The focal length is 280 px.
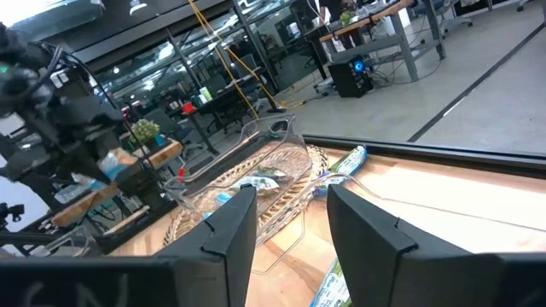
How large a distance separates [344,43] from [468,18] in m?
2.234

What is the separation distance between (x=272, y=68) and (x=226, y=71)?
85.6 centimetres

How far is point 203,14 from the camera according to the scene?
4.667 m

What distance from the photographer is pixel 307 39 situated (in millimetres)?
4586

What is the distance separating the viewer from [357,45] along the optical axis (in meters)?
3.611

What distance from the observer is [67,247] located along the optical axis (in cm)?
62.5

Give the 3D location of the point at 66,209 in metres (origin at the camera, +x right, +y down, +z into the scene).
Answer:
(-1.131, 0.322, 1.524)

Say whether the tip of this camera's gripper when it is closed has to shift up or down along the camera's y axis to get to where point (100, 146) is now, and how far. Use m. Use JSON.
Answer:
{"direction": "up", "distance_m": 0.027}

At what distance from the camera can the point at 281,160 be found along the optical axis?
0.667 m

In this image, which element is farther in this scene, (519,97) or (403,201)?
(519,97)

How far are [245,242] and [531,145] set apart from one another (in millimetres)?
2035

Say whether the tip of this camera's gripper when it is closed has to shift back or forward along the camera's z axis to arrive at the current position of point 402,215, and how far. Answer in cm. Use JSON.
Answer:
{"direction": "forward", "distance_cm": 22.2}

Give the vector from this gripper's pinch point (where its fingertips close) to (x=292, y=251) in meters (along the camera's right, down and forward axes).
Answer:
(0.017, 0.114, 0.261)

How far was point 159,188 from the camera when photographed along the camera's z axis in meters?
0.722

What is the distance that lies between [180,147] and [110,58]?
3.569 metres

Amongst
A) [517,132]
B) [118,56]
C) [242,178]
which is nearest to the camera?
[242,178]

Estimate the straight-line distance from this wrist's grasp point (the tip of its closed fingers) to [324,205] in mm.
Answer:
329

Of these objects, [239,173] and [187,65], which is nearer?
[239,173]

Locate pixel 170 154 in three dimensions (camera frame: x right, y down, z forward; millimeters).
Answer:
(-623, 21, 1711)

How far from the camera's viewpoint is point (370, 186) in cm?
40.8

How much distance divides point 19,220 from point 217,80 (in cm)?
354.4

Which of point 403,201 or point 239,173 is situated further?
point 239,173

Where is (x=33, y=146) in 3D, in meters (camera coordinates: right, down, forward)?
(-0.318, -0.007, 0.368)

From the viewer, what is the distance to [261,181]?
1.740ft

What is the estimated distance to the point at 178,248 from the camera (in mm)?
60

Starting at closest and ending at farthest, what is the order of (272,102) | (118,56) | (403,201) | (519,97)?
(403,201) < (519,97) < (118,56) < (272,102)

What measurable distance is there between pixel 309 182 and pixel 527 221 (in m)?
0.300
